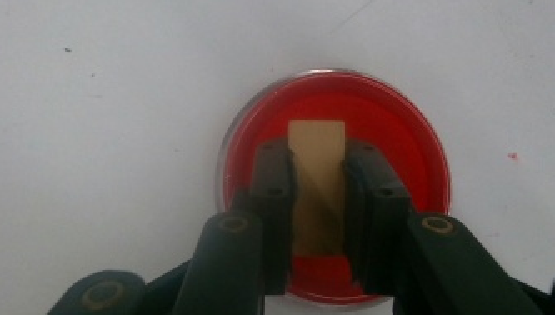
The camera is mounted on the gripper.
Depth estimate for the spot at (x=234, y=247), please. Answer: 67 millimetres.
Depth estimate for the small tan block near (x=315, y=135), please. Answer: 97 millimetres.
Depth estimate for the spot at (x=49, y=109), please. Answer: 123 millimetres.
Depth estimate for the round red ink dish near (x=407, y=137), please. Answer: 126 millimetres.
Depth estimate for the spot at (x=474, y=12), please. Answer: 149 millimetres.
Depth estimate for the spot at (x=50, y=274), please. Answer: 116 millimetres.
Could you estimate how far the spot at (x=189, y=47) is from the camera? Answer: 132 millimetres.
